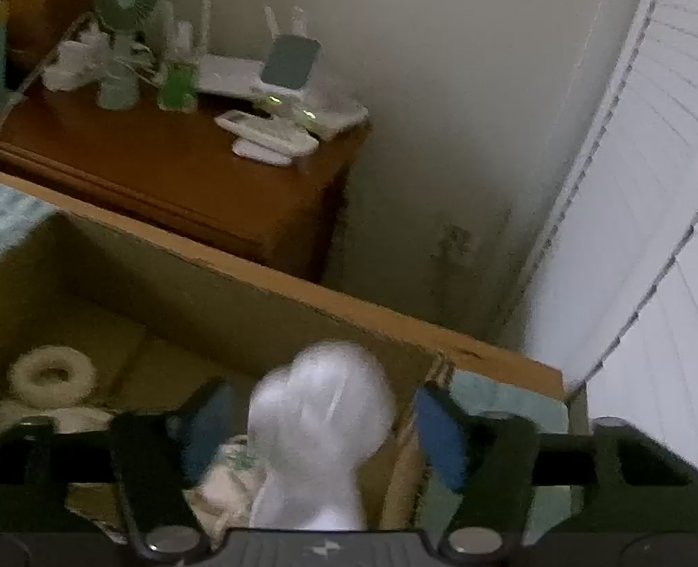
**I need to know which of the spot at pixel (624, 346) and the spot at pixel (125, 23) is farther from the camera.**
spot at pixel (125, 23)

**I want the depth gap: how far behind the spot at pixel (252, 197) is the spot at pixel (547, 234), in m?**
0.234

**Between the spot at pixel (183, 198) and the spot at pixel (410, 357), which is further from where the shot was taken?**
spot at pixel (183, 198)

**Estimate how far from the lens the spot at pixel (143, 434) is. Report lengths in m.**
0.083

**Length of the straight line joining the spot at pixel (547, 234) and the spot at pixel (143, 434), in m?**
0.795

